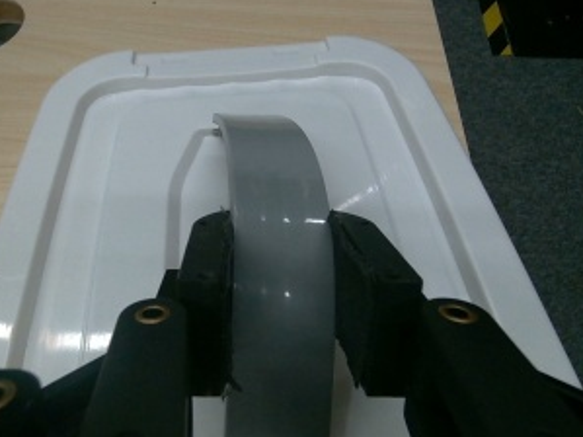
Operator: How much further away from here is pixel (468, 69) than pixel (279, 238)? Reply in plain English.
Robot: From the viewpoint, pixel (468, 69) is farther than pixel (279, 238) by approximately 1017 mm.
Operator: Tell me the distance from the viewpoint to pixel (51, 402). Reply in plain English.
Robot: Seen from the camera, pixel (51, 402) lies at a depth of 59 mm.
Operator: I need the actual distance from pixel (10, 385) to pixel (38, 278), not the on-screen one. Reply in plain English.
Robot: Measured in 3D, the distance from pixel (10, 385) to pixel (38, 278) is 102 mm.
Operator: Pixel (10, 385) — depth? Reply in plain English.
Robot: Relative to the camera, pixel (10, 385) sits at a depth of 55 mm.
